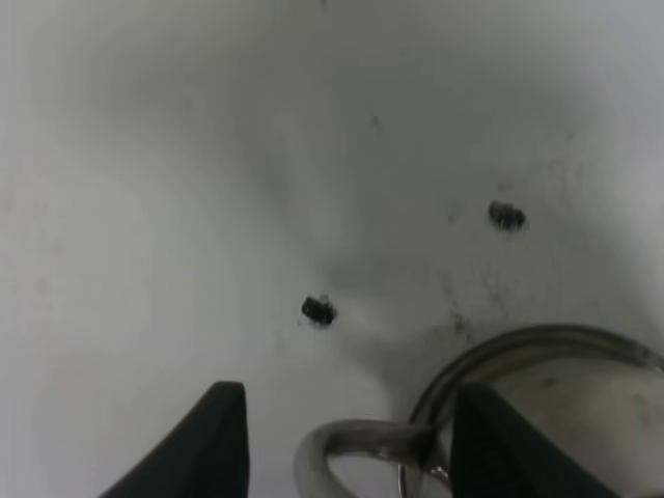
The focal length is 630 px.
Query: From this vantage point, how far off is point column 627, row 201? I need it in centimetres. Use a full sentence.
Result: The distance between the camera and point column 627, row 201 comes out to 19.0 centimetres.
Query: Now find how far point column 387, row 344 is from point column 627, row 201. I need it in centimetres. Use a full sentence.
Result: Going straight from point column 627, row 201 to point column 387, row 344 covers 8.4 centimetres.
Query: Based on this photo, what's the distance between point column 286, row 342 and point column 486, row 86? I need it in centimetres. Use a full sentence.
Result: Taking depth into account, point column 286, row 342 and point column 486, row 86 are 10.1 centimetres apart.
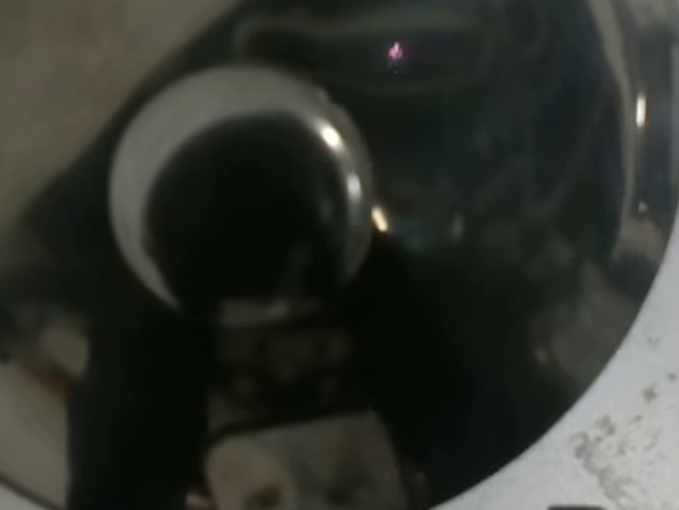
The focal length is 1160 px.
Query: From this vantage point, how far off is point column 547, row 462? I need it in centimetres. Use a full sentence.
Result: The distance between the camera and point column 547, row 462 comes out to 19.7 centimetres.
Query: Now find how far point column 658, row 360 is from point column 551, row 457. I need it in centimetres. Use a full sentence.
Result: Going straight from point column 551, row 457 to point column 658, row 360 covers 2.4 centimetres.
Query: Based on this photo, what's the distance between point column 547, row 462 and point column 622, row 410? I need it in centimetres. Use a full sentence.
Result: Taking depth into account, point column 547, row 462 and point column 622, row 410 are 1.5 centimetres apart.
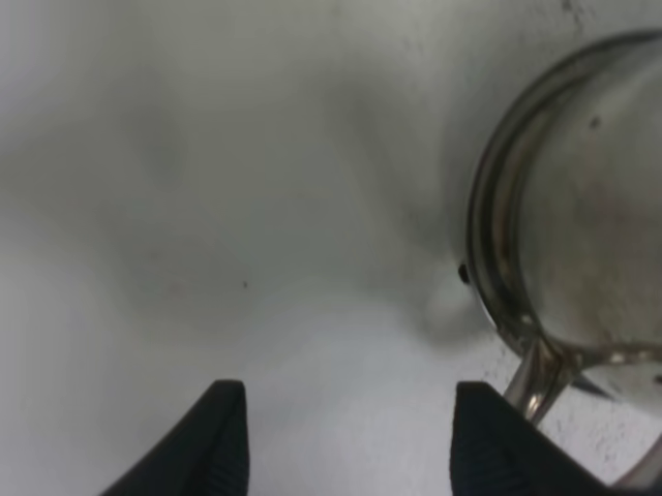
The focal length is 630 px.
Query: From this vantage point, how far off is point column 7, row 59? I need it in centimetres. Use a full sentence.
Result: The distance between the camera and point column 7, row 59 comes out to 15.0 centimetres.
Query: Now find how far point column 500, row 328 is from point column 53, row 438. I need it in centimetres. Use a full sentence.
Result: Going straight from point column 53, row 438 to point column 500, row 328 covers 11.8 centimetres.
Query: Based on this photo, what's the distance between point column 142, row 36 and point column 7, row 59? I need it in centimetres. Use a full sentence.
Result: Taking depth into account, point column 142, row 36 and point column 7, row 59 are 3.2 centimetres apart.
